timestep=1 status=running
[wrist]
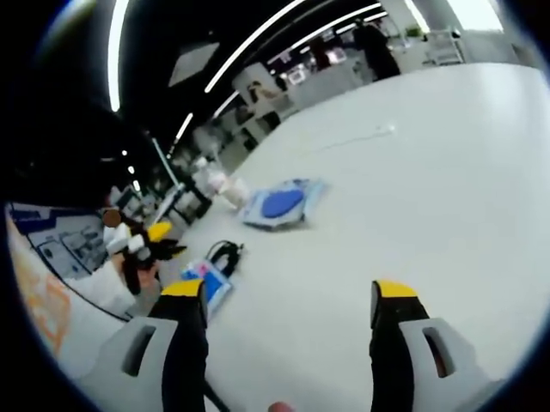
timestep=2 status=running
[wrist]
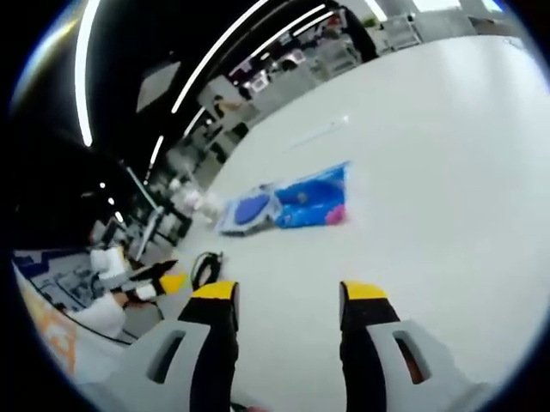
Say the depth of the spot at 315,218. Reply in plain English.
Looking through the camera, the spot at 315,218 is about 25.7 cm away.

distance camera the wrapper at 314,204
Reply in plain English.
The wrapper at 314,204 is at a depth of 27.5 cm.

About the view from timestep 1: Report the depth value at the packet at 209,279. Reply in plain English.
The camera sees the packet at 209,279 at a depth of 29.9 cm.

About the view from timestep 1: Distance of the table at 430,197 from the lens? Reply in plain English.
The camera is separated from the table at 430,197 by 18.1 cm.

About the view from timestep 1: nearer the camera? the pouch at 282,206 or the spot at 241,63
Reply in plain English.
Comparing how far the pouch at 282,206 and the spot at 241,63 are from the camera, the nearer is the pouch at 282,206.

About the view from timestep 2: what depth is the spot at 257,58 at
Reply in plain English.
The distance between the lens and the spot at 257,58 is 279.9 cm.

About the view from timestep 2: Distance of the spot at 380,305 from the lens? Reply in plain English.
The spot at 380,305 is at a depth of 7.0 cm.

